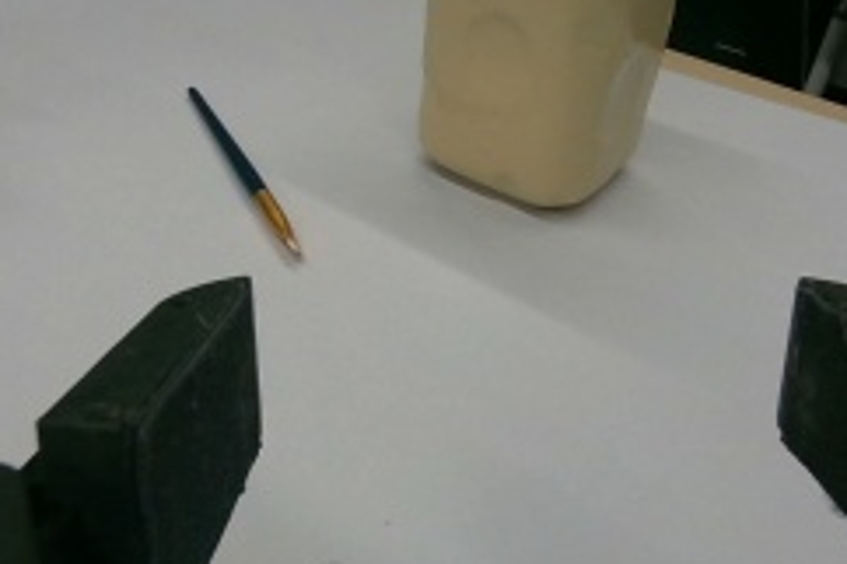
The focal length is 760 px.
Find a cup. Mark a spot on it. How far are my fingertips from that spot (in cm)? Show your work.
Where the fingertips would meet: pixel (513, 320), depth ≈ 11.2 cm
Cup: pixel (551, 33), depth ≈ 26.7 cm
Ahead = object depth - fingertip depth = 26.7 - 11.2 = 15.5 cm
Right of the fingertips ≈ 2.6 cm
Down from the fingertips ≈ -9.2 cm
Distance = √(ahead² + right² + down²) = √(15.5² + 2.6² + (-9.2)²) = 18.2 cm
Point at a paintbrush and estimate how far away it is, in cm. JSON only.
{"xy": [243, 173], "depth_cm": 31.0}
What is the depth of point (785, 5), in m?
1.51
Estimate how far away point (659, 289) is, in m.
0.28
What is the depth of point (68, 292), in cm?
24.8
